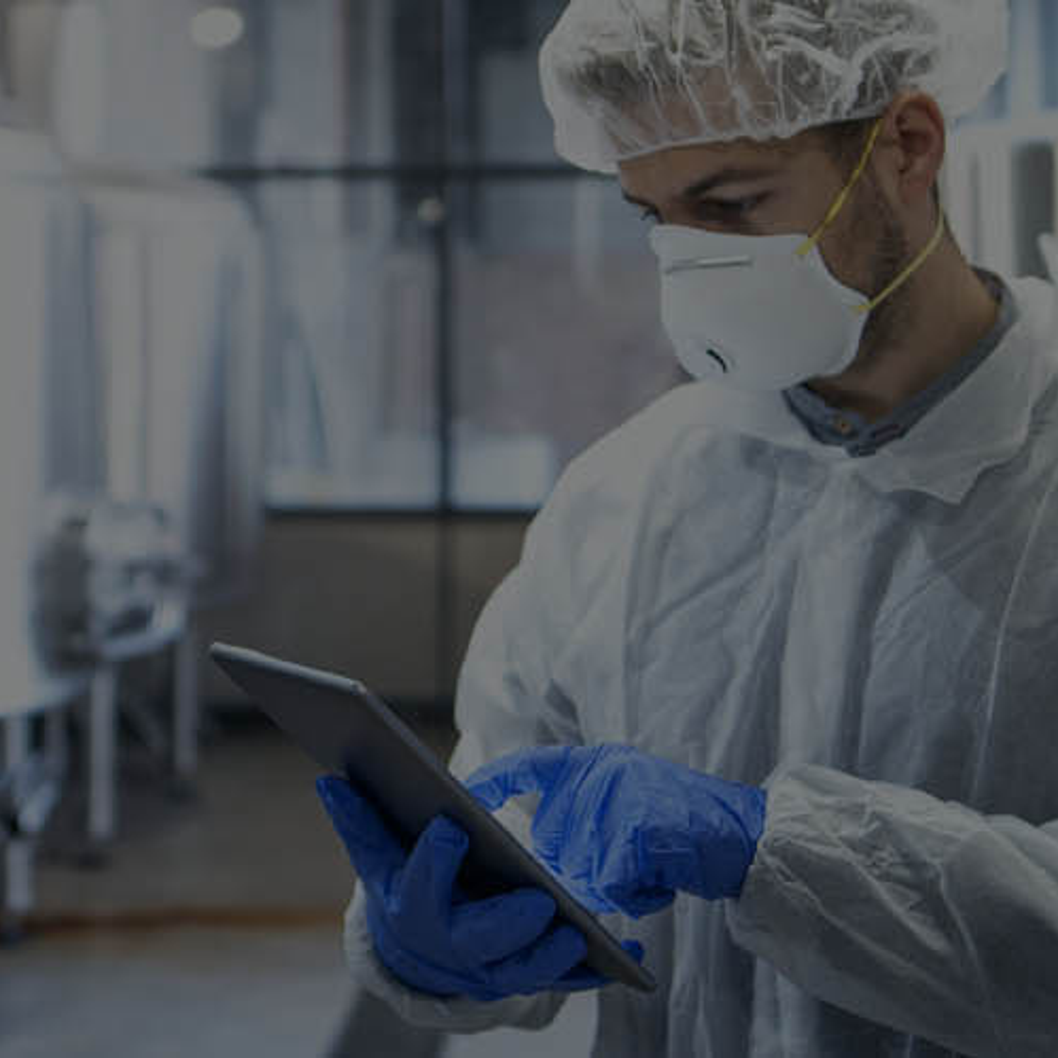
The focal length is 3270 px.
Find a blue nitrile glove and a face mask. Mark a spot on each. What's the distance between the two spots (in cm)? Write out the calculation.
Blue nitrile glove: pixel (446, 917), depth ≈ 204.3 cm
Face mask: pixel (766, 300), depth ≈ 224.8 cm
Difference in the image plane ≈ 45.6 cm
Depth difference = 224.8 - 204.3 = 20.5 cm
Distance = √(difference in the image plane² + depth difference²) = √(45.6² + 20.5²) = 50.0 cm
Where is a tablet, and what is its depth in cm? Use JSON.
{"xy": [410, 785], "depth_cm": 203.3}
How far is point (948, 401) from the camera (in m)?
2.233
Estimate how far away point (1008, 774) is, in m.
2.186
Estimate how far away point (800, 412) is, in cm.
233.2
